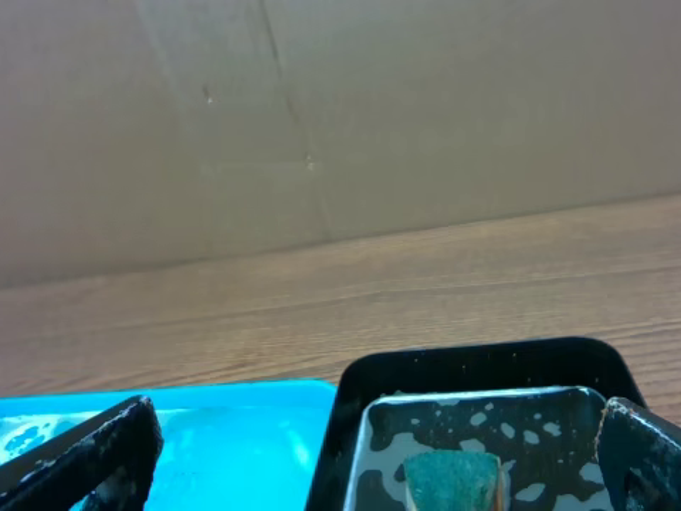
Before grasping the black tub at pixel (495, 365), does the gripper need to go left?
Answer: no
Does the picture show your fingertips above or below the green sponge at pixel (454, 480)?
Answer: above
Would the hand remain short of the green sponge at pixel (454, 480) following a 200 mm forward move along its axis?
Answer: no
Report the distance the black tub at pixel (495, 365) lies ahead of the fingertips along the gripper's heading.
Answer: ~19.4 cm
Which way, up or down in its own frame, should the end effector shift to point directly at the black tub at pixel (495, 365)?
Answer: down
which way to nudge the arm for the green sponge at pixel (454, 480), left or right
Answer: right
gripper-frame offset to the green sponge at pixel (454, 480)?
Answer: right by 4.1 cm, down by 14.0 cm, forward by 10.1 cm
